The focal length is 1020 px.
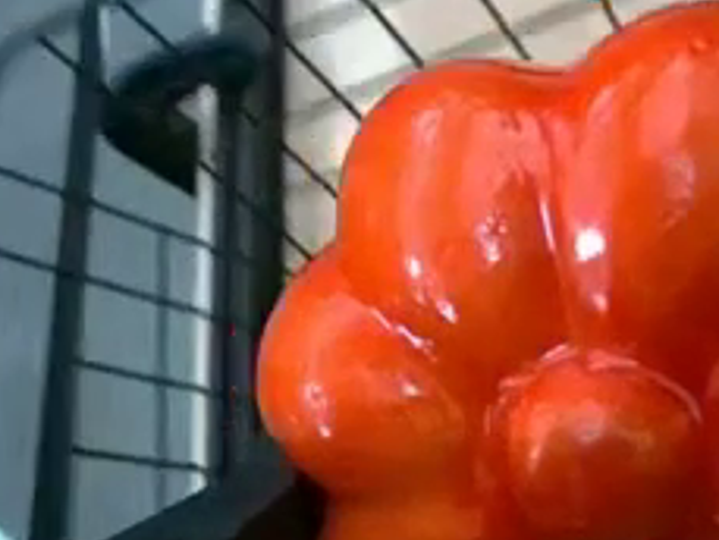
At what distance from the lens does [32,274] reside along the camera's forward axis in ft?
6.466

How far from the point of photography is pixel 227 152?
410 millimetres

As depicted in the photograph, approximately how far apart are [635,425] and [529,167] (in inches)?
0.97

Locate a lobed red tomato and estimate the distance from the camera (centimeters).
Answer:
[667, 375], 8.3 centimeters

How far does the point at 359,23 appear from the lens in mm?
416

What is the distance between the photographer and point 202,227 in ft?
1.348

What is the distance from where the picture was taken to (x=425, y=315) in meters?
0.091

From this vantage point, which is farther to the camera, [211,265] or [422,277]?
[211,265]

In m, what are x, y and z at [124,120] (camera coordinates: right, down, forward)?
(-0.089, -0.058, 0.435)

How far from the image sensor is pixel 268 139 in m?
0.410

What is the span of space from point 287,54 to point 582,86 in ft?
1.142

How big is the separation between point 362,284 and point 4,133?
7.162ft

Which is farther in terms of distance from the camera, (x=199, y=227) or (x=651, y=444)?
(x=199, y=227)

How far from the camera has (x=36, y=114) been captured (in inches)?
83.61

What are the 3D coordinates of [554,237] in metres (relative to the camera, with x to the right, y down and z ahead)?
(0.017, -0.003, 0.087)

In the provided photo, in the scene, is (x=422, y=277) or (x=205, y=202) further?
(x=205, y=202)

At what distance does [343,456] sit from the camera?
0.307 ft
